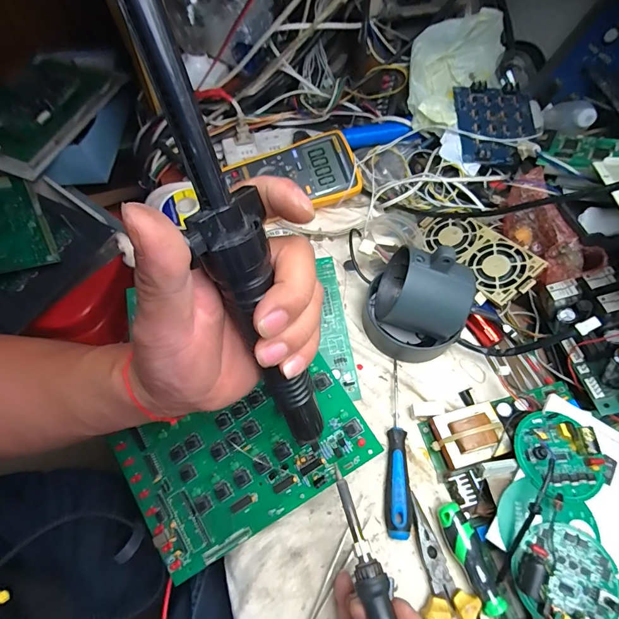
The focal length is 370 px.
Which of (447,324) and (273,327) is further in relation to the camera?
(447,324)

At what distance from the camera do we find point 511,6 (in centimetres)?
58.9

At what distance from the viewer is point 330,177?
47.6 cm

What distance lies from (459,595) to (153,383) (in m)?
0.293

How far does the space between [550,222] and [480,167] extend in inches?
5.20

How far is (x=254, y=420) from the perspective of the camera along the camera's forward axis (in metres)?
0.318

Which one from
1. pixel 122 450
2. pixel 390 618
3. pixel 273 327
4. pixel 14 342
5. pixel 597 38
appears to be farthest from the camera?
pixel 597 38

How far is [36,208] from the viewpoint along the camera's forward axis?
23.77 inches

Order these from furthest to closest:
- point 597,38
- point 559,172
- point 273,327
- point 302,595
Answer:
point 597,38, point 559,172, point 302,595, point 273,327

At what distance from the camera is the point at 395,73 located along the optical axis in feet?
1.788

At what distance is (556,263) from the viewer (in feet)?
1.224

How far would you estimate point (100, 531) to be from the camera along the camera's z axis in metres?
0.408

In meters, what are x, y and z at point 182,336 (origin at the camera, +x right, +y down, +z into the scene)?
(-0.057, 0.012, 0.164)

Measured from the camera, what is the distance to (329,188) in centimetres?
47.4

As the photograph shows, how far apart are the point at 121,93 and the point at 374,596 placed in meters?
0.878

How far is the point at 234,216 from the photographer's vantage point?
0.160 metres

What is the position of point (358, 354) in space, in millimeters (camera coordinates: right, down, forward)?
(54, 49, 404)

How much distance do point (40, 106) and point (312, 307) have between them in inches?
30.47

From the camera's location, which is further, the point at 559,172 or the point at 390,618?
the point at 559,172

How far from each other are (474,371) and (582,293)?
128 mm

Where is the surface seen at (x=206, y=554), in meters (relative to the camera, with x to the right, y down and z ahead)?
(-0.088, 0.210, 0.313)

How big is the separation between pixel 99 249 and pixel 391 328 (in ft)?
1.770

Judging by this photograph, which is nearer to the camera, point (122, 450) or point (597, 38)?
point (122, 450)
